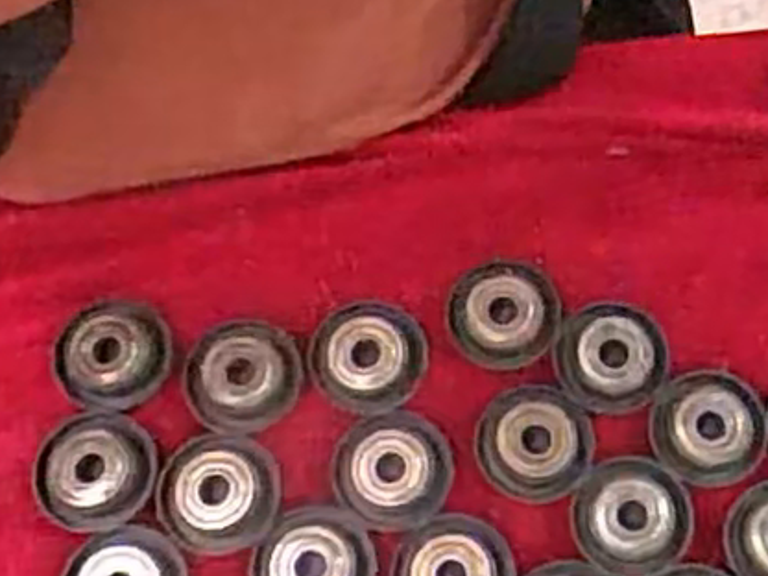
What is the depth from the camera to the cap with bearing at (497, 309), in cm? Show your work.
Edge pixels: (447, 315), (559, 315)
Actual size across the line of sight ≈ 3.2 cm
Size in pixels = 559 - 447 = 112 px
Focal length ≈ 1190 px
Distance = focal length * actual size / size in pixels = 1190 * 3.2 / 112 = 34.0 cm
